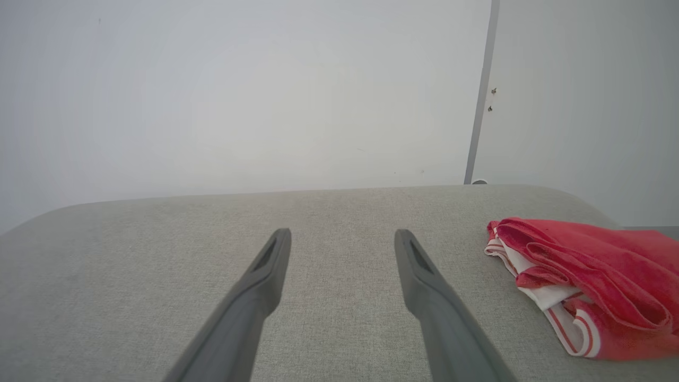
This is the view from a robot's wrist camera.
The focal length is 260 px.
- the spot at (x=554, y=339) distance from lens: 8.0 in
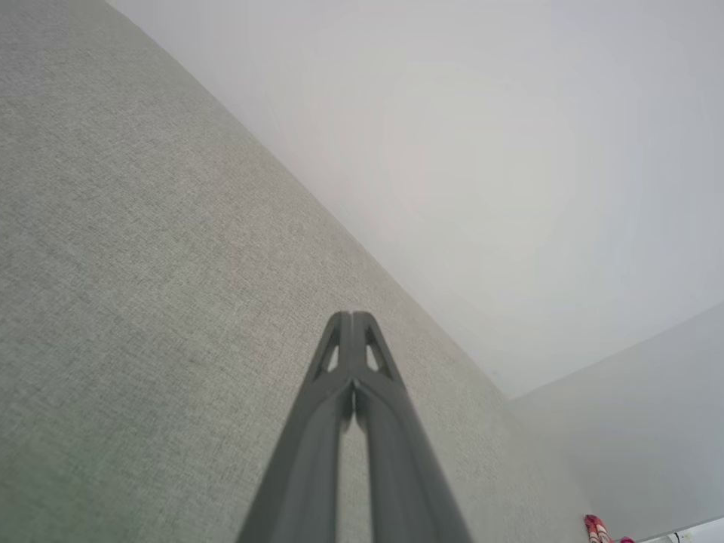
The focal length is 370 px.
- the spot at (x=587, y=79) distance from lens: 18.8 in
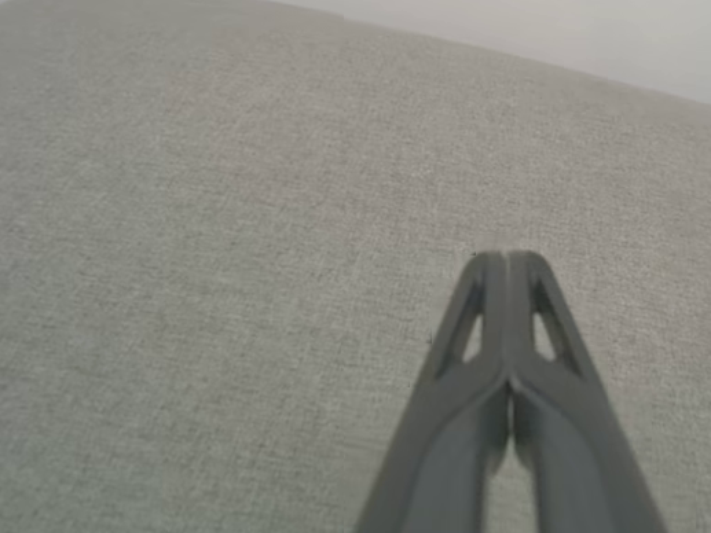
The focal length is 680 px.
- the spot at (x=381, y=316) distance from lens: 10.0 in
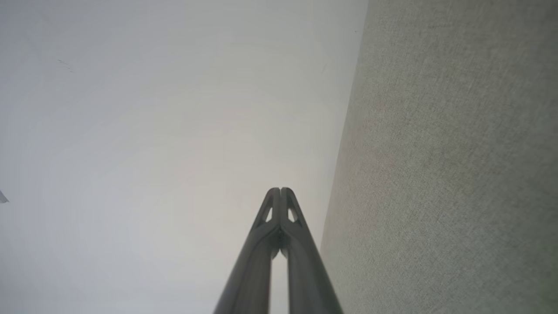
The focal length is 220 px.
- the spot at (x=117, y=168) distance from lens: 22.0 in
